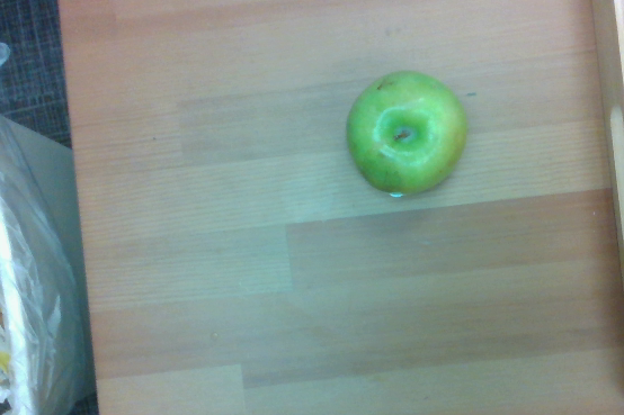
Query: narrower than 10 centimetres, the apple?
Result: Yep.
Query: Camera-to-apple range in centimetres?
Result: About 36.2 centimetres.
